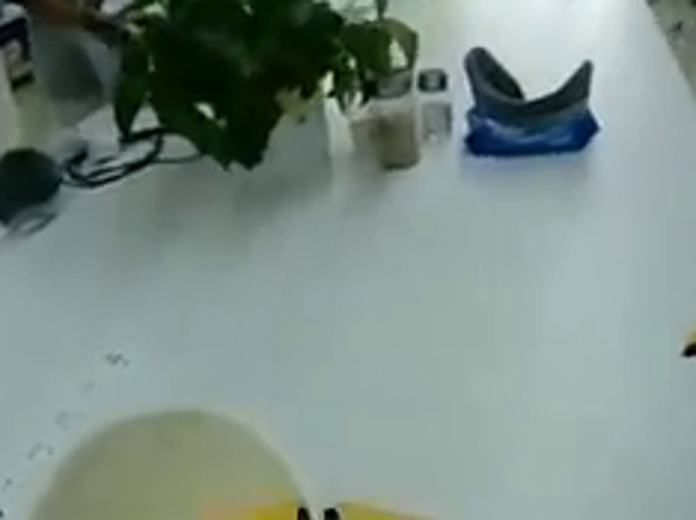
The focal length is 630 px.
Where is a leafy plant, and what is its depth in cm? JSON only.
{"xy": [227, 60], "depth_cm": 67.4}
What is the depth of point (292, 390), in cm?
50.6
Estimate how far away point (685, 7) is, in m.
3.87
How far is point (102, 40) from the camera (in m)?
1.37
